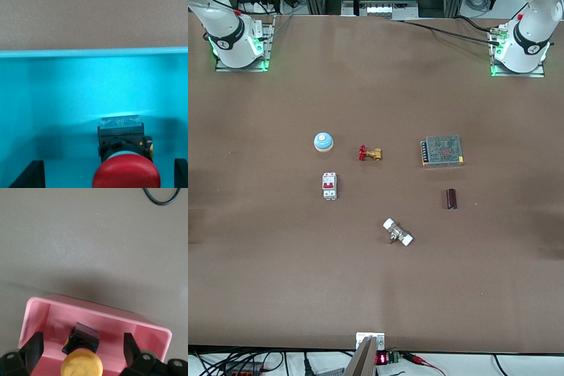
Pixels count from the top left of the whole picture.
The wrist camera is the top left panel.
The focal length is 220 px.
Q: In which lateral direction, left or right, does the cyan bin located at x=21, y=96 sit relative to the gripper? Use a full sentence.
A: To bring the tool in line with the cyan bin located at x=21, y=96, nudge it left.
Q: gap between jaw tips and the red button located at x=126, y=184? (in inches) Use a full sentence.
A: The red button located at x=126, y=184 lies roughly 1.9 in from the fingertips.
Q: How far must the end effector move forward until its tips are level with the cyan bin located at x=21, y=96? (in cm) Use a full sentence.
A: Moving straight along its axis, the tool tip reaches the level of the cyan bin located at x=21, y=96 after 1.4 cm.
